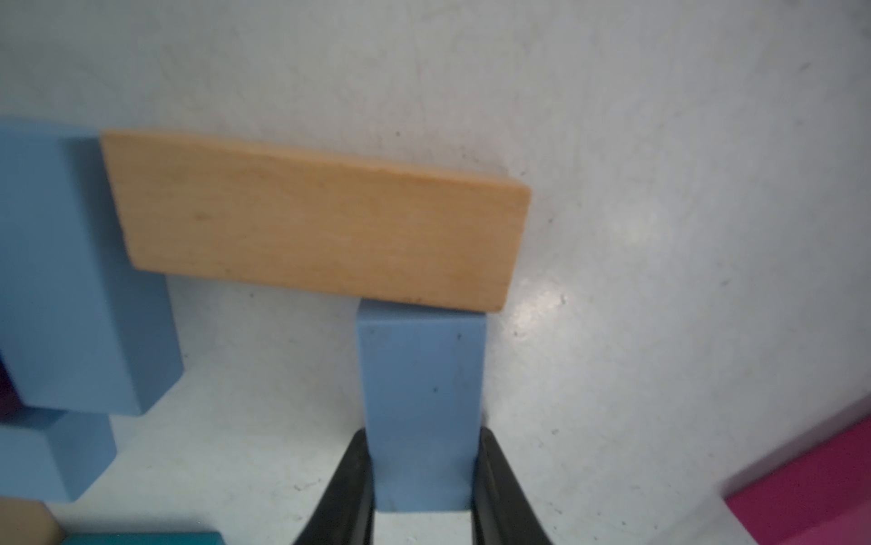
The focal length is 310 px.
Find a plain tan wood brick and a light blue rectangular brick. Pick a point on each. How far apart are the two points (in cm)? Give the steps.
Plain tan wood brick: at (316, 221), depth ≈ 5.6 cm
Light blue rectangular brick: at (420, 378), depth ≈ 6.9 cm
Gap in the image plane ≈ 3.6 cm
Depth gap = 6.9 − 5.6 = 1.3 cm
Straight-line distance = √(gap in the image plane² + depth gap²) = √(3.6² + 1.3²) = 3.8 cm
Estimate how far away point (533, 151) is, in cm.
6.5
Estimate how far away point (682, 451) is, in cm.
9.9
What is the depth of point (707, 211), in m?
0.070
